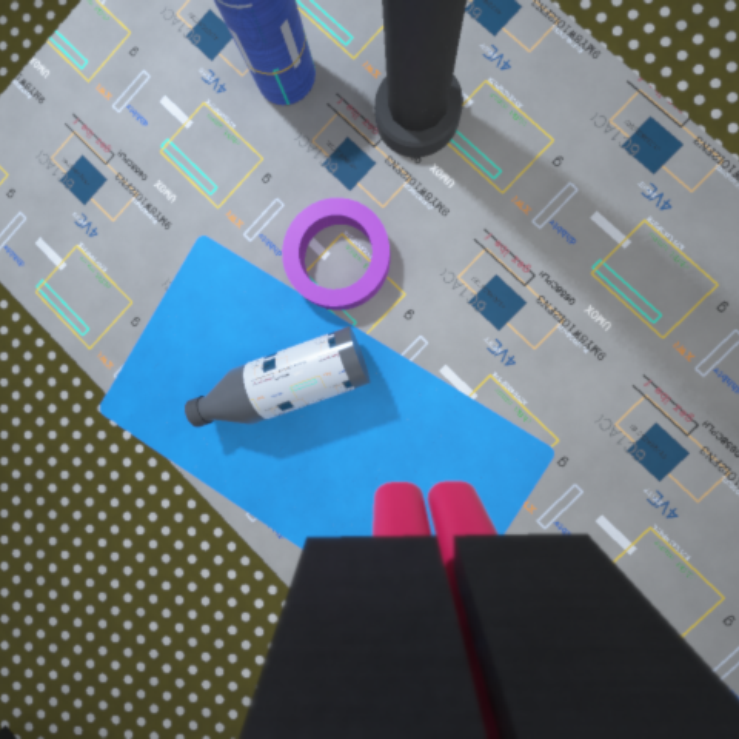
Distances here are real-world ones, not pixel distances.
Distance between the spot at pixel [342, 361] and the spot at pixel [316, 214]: 15.8 centimeters
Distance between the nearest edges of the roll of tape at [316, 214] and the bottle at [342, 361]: 2.4 centimeters
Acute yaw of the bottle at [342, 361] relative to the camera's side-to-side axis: 19 degrees
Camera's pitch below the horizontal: 85 degrees
